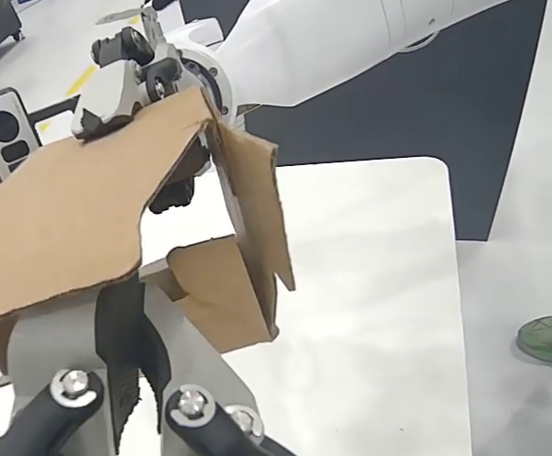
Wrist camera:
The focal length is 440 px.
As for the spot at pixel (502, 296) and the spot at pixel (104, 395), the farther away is the spot at pixel (502, 296).
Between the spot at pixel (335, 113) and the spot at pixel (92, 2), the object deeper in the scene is the spot at pixel (92, 2).
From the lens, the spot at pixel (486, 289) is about 1.38 metres away.
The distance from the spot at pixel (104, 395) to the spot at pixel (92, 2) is 4.98 metres.
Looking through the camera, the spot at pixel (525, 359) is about 1.21 metres away.
